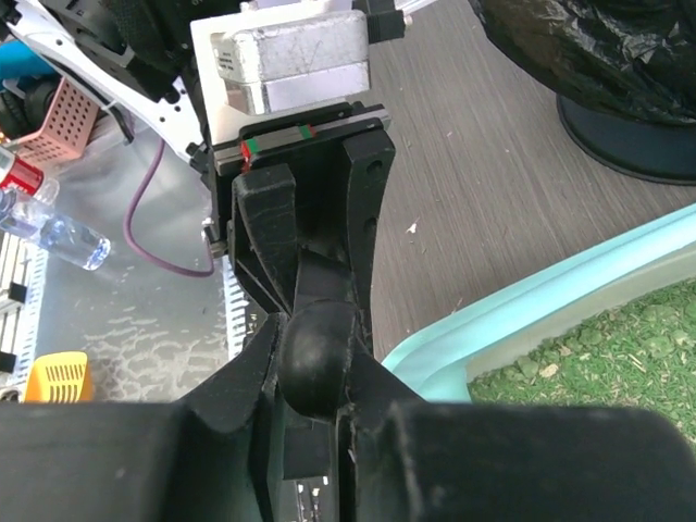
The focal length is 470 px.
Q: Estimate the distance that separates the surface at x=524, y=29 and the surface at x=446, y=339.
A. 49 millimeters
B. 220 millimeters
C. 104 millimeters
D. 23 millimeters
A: B
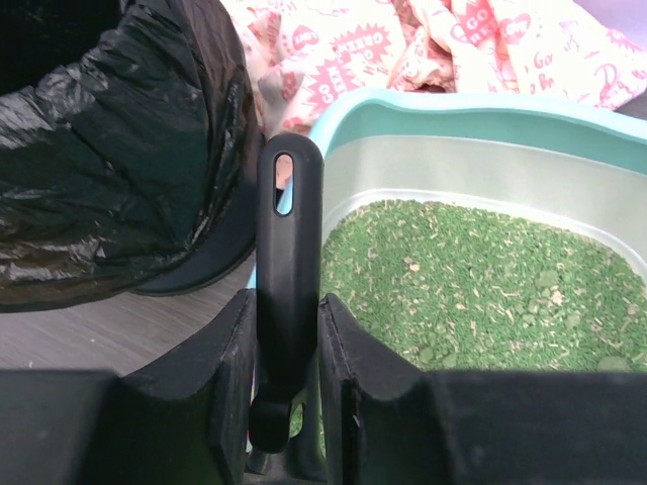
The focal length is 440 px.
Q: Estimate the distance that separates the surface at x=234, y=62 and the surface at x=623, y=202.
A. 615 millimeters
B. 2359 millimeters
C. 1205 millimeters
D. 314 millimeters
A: D
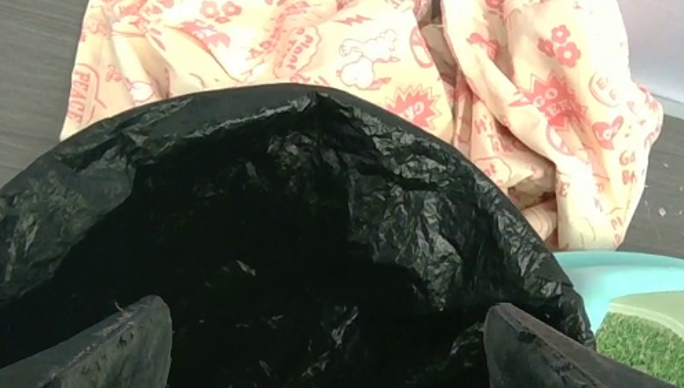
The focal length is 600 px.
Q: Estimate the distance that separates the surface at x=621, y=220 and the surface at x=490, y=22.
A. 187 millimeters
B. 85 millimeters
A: A
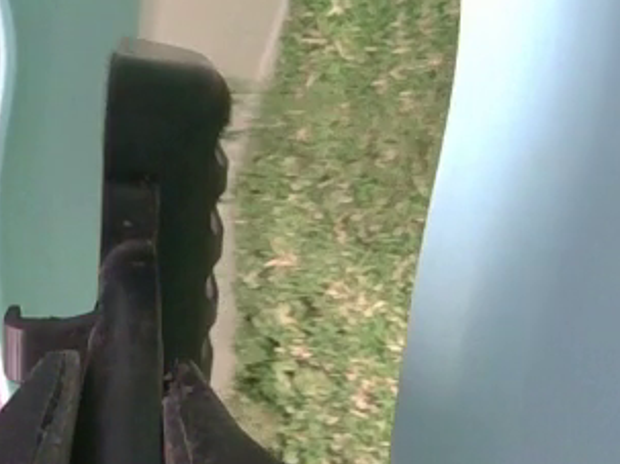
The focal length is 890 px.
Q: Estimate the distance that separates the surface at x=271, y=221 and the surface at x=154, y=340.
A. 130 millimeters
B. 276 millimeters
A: B
